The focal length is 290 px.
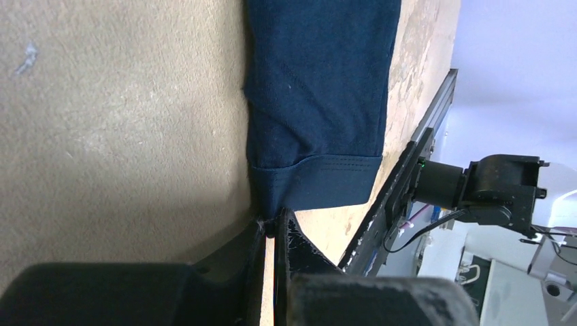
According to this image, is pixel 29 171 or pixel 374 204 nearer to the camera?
pixel 29 171

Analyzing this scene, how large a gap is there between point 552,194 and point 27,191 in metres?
0.43

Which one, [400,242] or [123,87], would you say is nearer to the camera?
[123,87]

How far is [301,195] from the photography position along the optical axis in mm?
149

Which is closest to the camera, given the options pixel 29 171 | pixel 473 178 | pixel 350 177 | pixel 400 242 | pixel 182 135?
pixel 29 171

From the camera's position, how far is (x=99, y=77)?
7.6 cm

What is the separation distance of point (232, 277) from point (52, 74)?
0.208 ft

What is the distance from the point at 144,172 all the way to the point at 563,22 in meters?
0.63

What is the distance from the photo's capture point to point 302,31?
124mm

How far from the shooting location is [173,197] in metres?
0.10

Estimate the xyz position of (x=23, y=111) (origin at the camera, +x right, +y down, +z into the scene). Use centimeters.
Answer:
(-6.1, -1.2, 6.5)

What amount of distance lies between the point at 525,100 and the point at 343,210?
515mm

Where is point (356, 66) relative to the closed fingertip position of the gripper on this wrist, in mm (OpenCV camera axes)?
(42, -79, 10)

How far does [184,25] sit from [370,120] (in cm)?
11.2

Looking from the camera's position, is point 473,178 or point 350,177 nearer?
point 350,177

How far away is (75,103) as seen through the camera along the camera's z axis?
0.239 ft

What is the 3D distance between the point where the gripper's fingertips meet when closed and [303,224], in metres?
0.05

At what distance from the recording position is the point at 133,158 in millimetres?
89

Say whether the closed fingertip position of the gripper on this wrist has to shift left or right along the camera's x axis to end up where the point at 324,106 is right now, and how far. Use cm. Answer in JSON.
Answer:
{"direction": "right", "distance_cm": 2.3}

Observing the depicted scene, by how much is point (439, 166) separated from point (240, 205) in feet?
1.18

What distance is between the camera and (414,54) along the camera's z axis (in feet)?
1.06

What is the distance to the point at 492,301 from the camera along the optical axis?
2.50m

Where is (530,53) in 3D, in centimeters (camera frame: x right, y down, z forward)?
(41.1, -19.4, 50.0)

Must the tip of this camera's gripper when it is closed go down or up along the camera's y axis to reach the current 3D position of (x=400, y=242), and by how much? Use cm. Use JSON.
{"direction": "down", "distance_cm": 10.3}

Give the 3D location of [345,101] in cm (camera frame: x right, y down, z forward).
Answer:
(2.8, -3.4, 15.6)

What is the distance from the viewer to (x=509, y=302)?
246.1 centimetres

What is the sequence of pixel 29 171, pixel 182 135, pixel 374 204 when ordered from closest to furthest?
pixel 29 171 < pixel 182 135 < pixel 374 204
